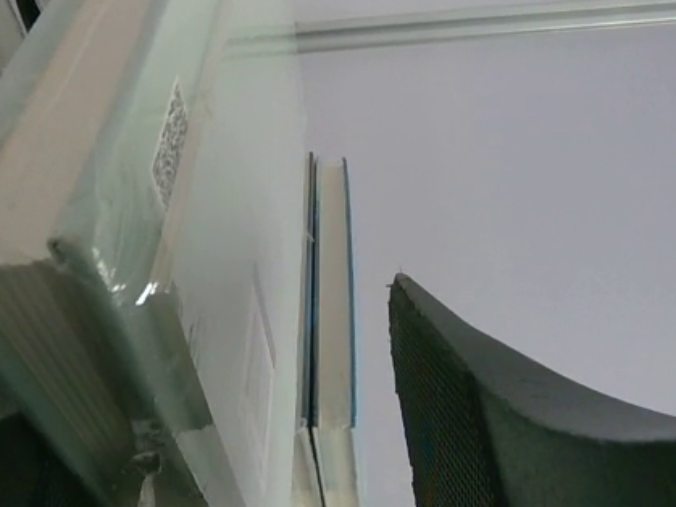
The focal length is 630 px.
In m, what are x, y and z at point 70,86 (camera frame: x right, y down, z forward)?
(-0.033, -0.020, 0.073)

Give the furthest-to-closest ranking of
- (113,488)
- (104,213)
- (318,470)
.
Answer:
(318,470), (113,488), (104,213)

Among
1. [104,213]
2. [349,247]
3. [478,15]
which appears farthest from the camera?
[478,15]

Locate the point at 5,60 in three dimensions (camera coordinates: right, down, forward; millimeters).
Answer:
(-68, -39, 120)

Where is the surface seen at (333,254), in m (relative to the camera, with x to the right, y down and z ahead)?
(-0.004, 0.000, 0.417)

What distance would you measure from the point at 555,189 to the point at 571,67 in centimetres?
14.5

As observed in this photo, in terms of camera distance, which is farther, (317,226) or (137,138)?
(317,226)

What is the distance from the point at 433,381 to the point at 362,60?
691 mm

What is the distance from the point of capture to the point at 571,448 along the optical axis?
60 millimetres

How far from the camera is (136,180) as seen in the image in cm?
7.3

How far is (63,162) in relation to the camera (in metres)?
0.064

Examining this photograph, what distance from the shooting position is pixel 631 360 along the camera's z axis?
2.547 feet

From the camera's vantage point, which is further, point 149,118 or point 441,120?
point 441,120

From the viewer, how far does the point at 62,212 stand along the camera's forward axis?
59 millimetres

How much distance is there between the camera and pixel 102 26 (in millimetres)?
83

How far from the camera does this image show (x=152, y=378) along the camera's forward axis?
0.076 meters

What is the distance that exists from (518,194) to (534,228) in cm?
4.4

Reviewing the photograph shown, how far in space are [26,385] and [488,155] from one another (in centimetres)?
73.5

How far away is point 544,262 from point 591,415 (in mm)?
724

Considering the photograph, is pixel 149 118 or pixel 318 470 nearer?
pixel 149 118

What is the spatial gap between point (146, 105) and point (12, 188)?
0.076ft

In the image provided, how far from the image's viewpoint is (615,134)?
2.489ft

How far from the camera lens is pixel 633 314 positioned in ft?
2.535
